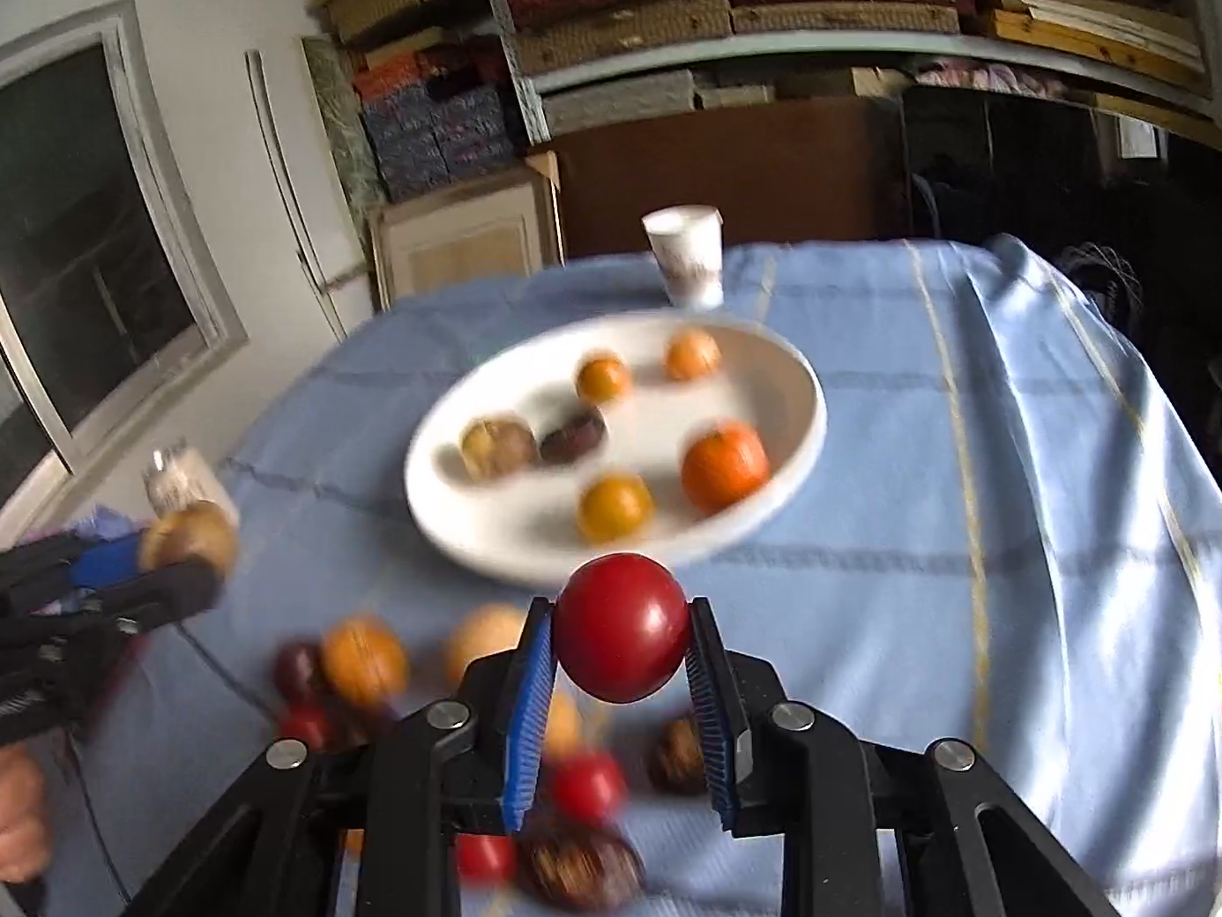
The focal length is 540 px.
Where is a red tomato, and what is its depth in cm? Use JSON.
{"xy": [621, 625], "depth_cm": 10.8}
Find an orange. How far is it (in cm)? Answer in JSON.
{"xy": [724, 466], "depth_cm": 25.7}
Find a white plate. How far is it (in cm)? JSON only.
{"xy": [513, 530], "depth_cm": 30.1}
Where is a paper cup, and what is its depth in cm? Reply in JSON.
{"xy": [685, 235], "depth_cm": 45.6}
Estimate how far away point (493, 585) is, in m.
0.282
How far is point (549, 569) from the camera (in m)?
0.235
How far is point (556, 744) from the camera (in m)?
0.192
